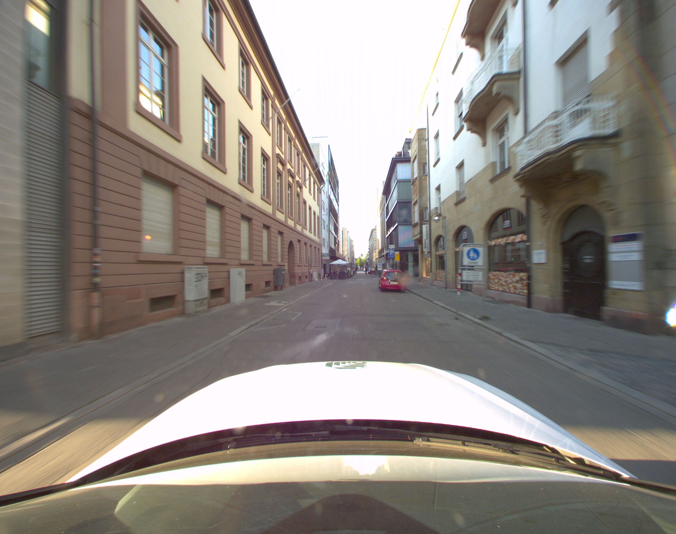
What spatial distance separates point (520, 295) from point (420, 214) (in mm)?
12841

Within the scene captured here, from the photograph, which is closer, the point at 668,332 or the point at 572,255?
the point at 668,332

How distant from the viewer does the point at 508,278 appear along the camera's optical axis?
33.3 feet

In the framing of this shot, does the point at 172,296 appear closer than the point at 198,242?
Yes

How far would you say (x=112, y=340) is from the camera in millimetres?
5353

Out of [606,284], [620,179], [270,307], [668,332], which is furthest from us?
[270,307]

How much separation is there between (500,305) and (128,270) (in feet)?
38.2

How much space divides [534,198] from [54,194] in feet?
38.8

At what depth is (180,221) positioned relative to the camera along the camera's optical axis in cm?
794

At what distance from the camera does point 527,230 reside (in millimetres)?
8385

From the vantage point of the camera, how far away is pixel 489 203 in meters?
11.1

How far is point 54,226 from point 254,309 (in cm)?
575

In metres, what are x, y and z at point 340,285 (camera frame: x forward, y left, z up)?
(24.32, 0.20, -1.85)

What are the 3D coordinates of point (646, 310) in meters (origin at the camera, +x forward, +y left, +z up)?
(5.12, -6.15, -0.91)

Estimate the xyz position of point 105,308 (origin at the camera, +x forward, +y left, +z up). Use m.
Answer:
(5.52, 5.18, -0.92)

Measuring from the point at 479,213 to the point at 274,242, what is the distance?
11.9m

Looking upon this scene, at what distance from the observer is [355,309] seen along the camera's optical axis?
31.4ft

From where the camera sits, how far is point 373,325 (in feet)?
22.8

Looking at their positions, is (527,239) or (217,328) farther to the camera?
(527,239)

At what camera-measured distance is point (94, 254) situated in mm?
5315

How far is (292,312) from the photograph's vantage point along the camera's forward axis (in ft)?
30.6

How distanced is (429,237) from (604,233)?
14707mm

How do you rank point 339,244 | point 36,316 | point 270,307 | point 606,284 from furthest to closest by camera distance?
point 339,244, point 270,307, point 606,284, point 36,316
